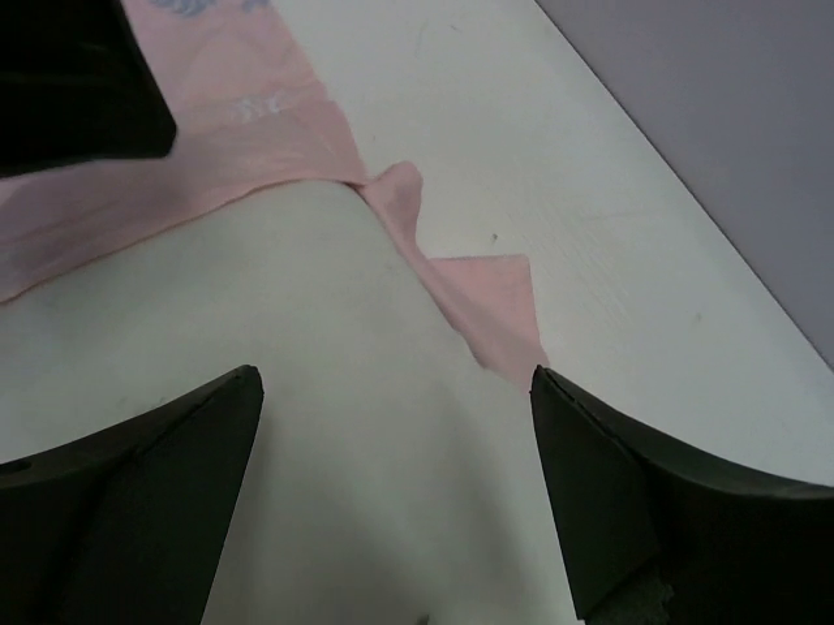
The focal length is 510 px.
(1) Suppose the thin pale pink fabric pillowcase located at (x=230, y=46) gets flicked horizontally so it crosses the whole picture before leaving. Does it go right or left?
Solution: right
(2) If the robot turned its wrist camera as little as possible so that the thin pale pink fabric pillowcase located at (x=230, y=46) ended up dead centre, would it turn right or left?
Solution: left
